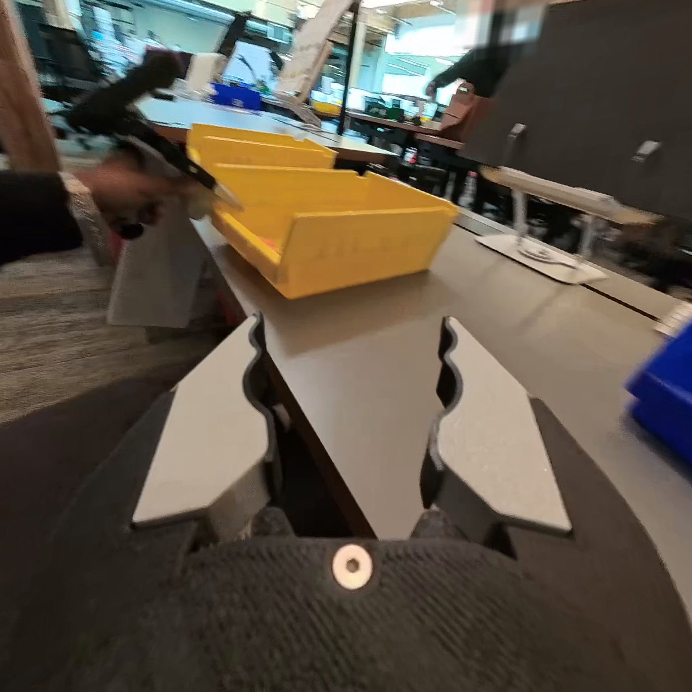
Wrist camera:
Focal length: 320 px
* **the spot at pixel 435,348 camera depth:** 35.1 centimetres
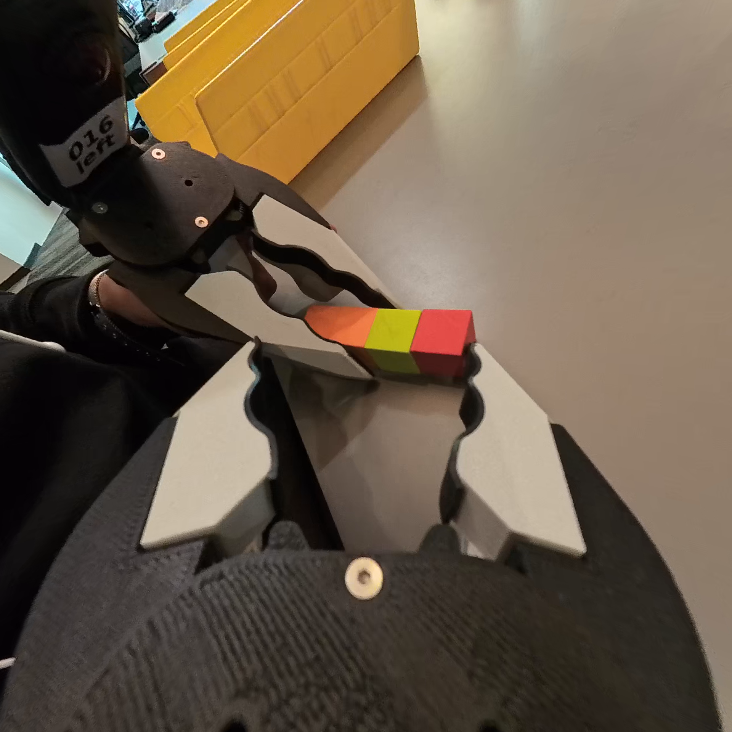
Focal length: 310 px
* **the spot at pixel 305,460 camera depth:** 17.9 centimetres
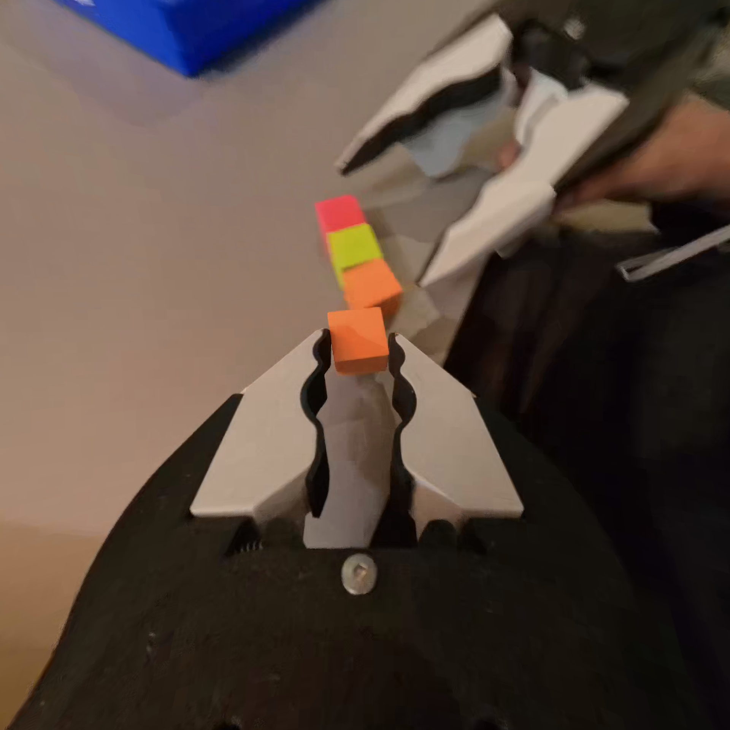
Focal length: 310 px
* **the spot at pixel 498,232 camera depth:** 13.6 centimetres
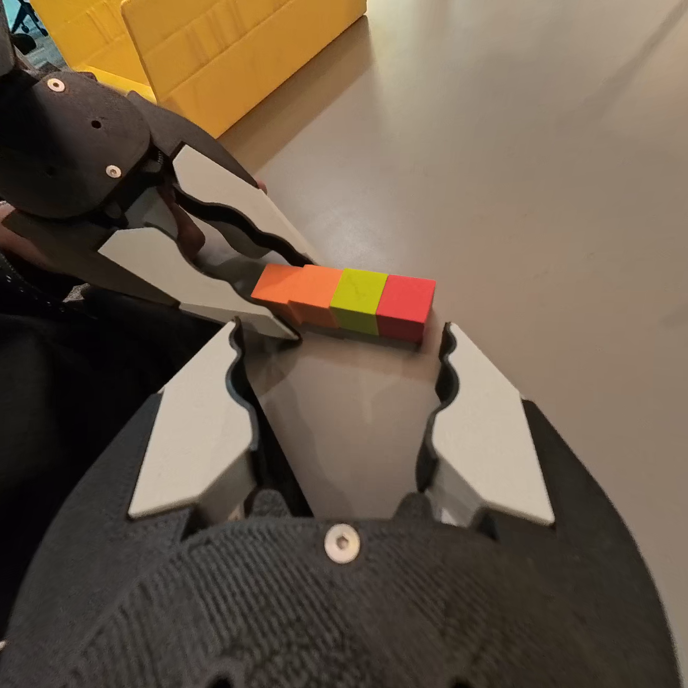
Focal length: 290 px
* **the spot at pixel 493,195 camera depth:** 19.4 centimetres
